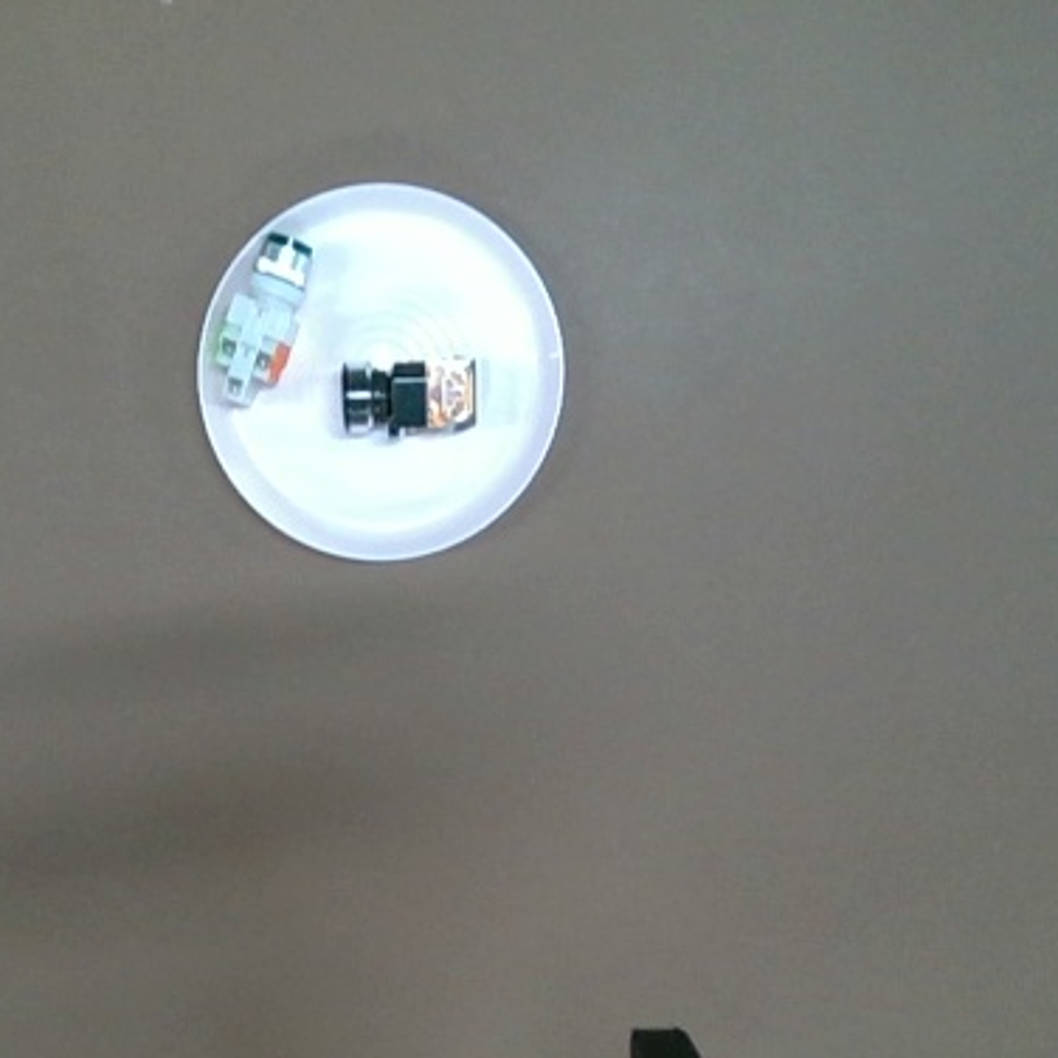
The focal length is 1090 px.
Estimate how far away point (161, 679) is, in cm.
60.1
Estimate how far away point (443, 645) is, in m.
0.590
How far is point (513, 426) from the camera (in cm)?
56.3
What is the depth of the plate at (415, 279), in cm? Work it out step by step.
True span ≈ 18.5 cm
Edges: (379, 184), (379, 558)
Span in the image = 558 - 184 = 374 px
Distance from the camera = focal length × true span / span in the image = 1090 × 18.5 / 374 = 53.9 cm
